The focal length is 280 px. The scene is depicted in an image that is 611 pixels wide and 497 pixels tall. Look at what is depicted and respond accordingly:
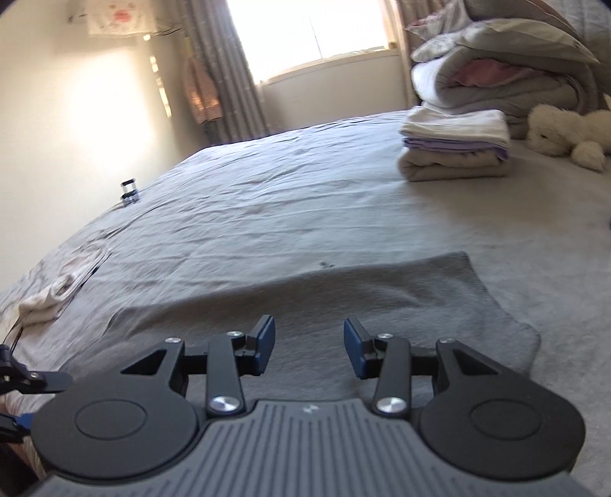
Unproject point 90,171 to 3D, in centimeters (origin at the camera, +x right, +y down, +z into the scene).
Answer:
(-162.6, -61.5, 158.4)

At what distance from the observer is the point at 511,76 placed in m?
0.462

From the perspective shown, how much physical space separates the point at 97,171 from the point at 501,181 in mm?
2354

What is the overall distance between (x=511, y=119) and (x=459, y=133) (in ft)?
1.211

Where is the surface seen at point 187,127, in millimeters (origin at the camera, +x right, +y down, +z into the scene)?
(-1242, -1290, 2512)

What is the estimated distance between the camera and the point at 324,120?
2519 mm

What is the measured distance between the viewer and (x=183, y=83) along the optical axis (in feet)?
7.521

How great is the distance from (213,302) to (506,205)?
38.3 cm

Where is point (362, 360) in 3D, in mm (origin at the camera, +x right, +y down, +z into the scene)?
(19, 37, 94)

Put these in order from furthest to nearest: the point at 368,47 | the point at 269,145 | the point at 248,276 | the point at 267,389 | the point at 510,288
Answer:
the point at 368,47 > the point at 269,145 > the point at 248,276 > the point at 510,288 > the point at 267,389

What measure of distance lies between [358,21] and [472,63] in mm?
2240

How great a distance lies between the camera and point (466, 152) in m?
0.375

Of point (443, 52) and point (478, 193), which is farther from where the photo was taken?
point (443, 52)

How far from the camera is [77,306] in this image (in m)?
0.383

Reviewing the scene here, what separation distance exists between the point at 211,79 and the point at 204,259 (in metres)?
2.712

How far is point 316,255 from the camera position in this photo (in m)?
0.329

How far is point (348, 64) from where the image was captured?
2171 millimetres

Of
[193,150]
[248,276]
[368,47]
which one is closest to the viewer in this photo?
[248,276]

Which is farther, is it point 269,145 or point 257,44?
point 257,44

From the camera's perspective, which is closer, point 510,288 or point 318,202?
point 510,288

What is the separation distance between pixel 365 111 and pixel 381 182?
2.255 meters

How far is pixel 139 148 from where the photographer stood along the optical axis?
203.1 cm

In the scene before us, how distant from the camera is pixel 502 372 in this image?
0.062 metres
